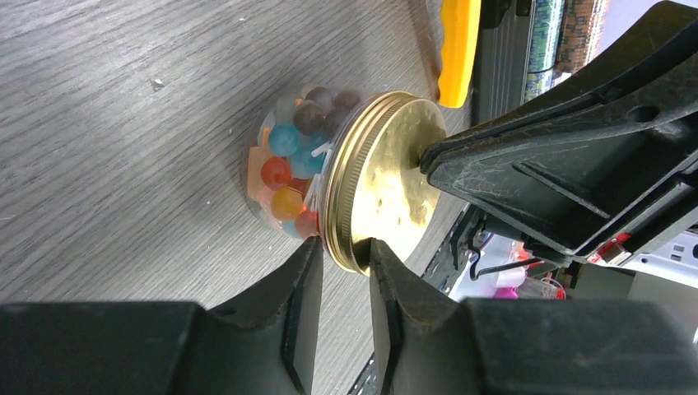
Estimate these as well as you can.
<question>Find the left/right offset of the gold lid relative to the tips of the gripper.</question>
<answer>Right by 0.015 m.</answer>
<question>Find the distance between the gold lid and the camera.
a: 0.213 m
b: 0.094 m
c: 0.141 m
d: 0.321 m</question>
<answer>c</answer>
